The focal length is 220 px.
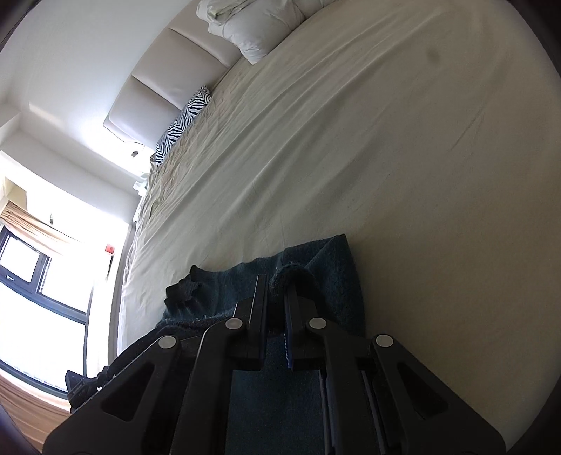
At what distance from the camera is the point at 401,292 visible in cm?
14.2

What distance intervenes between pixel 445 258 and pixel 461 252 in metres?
0.014

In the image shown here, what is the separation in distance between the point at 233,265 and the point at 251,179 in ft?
0.452

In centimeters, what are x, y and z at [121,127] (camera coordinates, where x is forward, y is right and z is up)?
(137.8, -134.0, 86.5)

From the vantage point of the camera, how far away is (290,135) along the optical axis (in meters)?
0.313

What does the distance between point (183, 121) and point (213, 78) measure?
0.402m

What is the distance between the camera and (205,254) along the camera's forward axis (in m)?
0.352

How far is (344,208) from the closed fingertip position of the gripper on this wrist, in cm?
11.2

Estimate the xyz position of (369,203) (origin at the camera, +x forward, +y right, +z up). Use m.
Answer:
(0.186, 0.083, 0.023)

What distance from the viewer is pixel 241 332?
76mm

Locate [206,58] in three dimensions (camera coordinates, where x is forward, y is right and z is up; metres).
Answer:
(1.147, -0.506, 1.200)

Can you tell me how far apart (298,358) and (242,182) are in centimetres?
32.1

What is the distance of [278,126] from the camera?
1.151ft

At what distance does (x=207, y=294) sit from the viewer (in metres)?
0.297

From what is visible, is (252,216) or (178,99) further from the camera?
(178,99)

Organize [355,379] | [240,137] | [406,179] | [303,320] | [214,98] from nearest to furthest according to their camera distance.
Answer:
[355,379] → [303,320] → [406,179] → [240,137] → [214,98]

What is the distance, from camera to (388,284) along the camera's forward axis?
15.2cm

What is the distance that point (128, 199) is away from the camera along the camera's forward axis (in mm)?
1957

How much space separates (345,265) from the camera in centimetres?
17.2

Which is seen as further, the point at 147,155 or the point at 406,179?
the point at 147,155

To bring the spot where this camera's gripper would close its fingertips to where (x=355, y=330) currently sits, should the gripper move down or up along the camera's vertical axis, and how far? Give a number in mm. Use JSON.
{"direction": "down", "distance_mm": 39}

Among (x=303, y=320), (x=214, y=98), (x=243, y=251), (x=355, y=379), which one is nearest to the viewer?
(x=355, y=379)

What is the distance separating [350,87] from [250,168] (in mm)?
207

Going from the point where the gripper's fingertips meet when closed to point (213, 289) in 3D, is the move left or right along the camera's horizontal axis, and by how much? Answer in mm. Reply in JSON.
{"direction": "left", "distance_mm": 93}

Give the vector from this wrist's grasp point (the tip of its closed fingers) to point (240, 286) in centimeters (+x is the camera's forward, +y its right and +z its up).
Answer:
(12.7, -4.6, -3.4)

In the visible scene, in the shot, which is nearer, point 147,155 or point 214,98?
point 214,98

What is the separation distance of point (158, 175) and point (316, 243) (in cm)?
130.5
